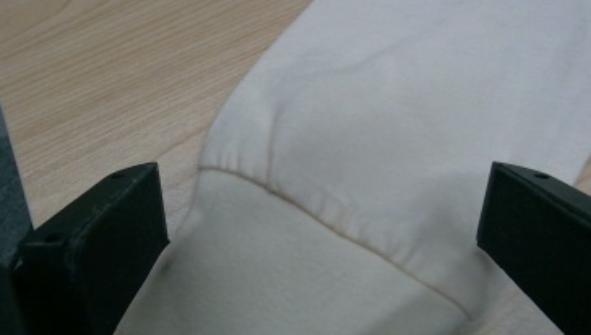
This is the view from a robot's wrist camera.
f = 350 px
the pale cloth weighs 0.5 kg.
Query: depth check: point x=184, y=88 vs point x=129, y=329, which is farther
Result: I think point x=184, y=88.
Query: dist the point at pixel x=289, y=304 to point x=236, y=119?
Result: I get 2.6in.
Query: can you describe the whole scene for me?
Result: a piece of pale fabric with a curved seam running across it lies on a light wood-grain surface. two black gripper fingers come in from the left and right edges. a bit of something dark grey shows at the far left.
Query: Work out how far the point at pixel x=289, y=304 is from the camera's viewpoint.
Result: Roughly 3.9in.
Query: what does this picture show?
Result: a close view of whitish, seamed cloth on a wood-look surface between two black gripper fingers.
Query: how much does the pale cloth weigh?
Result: the pale cloth weighs 0.5 kg.
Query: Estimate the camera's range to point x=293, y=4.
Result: About 6.0in from the camera.
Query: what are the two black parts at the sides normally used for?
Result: gripping and holding things
